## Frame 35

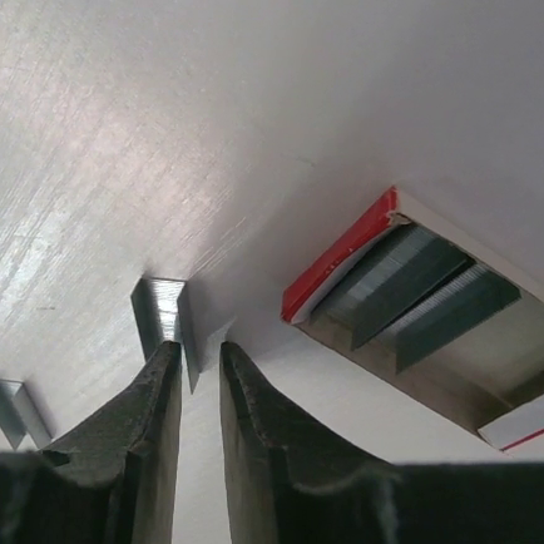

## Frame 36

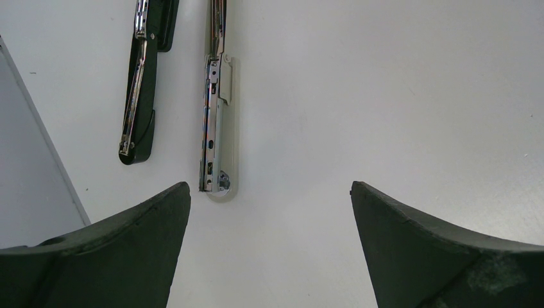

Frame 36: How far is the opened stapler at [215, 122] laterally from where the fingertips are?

Maybe 55 mm left.

